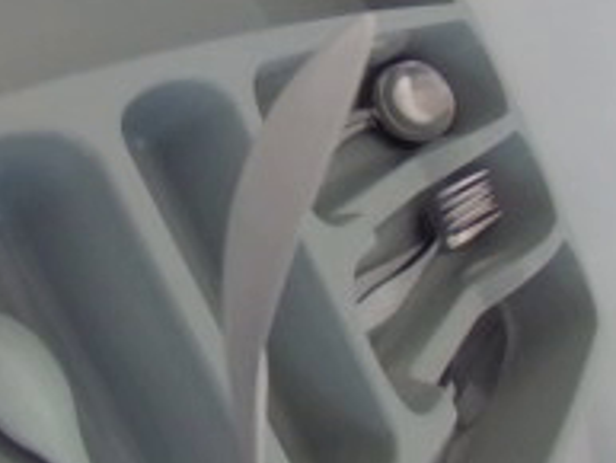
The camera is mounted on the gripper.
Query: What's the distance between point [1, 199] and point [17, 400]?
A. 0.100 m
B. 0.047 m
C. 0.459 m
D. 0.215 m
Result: B
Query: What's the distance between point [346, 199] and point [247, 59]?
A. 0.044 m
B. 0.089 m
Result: B
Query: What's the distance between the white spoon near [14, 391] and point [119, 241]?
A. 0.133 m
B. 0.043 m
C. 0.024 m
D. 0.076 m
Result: B
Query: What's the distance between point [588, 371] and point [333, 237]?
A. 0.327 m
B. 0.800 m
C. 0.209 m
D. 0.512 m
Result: C
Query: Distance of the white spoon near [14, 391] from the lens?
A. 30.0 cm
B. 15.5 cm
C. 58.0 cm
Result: B
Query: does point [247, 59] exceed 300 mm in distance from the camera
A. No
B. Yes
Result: A
